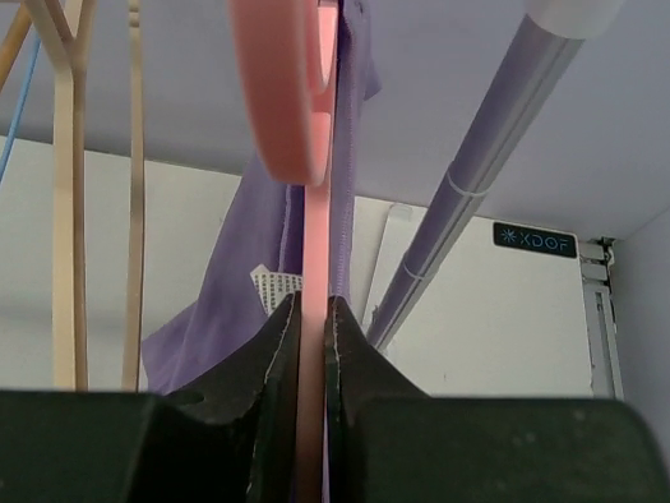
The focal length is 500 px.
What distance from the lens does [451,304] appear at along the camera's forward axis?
0.583m

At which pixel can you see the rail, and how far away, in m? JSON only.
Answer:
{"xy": [490, 152], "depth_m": 0.195}

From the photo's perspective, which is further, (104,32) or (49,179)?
(49,179)

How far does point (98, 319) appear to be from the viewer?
0.528 m

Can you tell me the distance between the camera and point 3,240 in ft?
1.812

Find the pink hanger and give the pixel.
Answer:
(278,65)

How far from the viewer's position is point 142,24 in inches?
17.66

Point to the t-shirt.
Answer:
(248, 280)

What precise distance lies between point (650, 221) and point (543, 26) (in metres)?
0.569

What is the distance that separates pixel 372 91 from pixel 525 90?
333 millimetres

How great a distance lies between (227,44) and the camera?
0.460 metres

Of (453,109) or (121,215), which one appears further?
(121,215)

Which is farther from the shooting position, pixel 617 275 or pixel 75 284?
pixel 617 275

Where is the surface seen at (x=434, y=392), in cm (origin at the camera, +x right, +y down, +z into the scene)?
(10.7, 15.1, 53.6)

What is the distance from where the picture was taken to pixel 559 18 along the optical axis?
0.138 m

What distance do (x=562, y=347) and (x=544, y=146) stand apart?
233 millimetres

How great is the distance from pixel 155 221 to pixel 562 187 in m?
0.478

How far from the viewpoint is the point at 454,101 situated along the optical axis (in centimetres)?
48.2

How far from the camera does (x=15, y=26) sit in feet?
1.010

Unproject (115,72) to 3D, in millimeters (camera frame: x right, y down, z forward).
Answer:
(-227, -185, 513)
